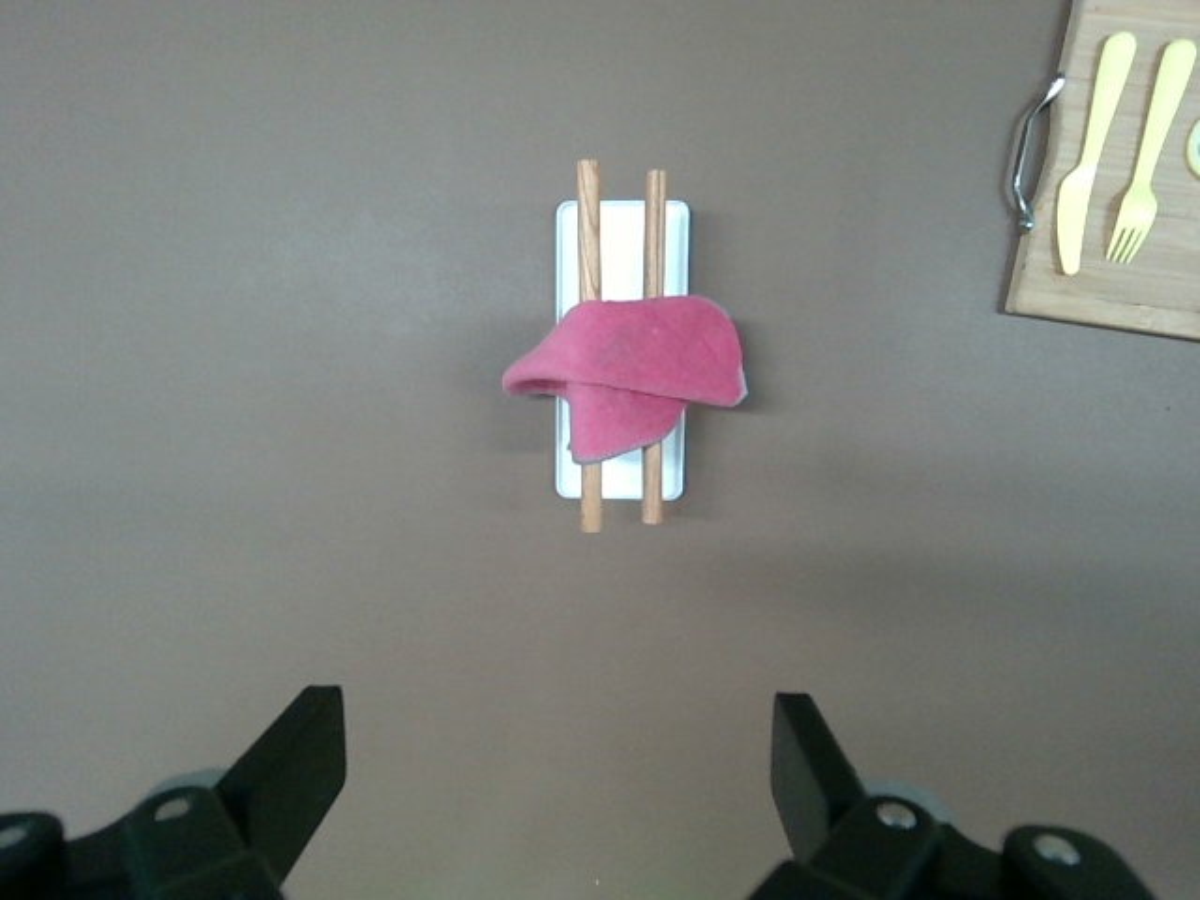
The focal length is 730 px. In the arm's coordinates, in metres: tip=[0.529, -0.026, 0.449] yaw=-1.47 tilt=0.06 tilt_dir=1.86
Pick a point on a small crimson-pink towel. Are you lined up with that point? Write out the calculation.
Small crimson-pink towel: at (627, 360)
Going straight down, the gripper lands at: (625, 480)
Offset right in the picture ≈ 0.006 m
Offset up in the picture ≈ 0.094 m
Picture right, in the arm's axes = (cos(yaw), sin(yaw)) = (cos(-1.47), sin(-1.47)) = (0.101, -0.995)
Picture up, in the arm's axes = (-sin(yaw), cos(yaw)) = (0.995, 0.101)
Move = offset right * picture right + offset up * picture up = 0.006 * (0.101, -0.995) + 0.094 * (0.995, 0.101) = (0.094, 0.004) m
Goal = tip + move = (0.529, -0.026) + (0.094, 0.004) = (0.623, -0.022) m
Length of the move = sqrt(0.094^2 + 0.004^2) = 0.094 m
Lined up (within 0.02 m)? 0.094 >= 0.02, so no
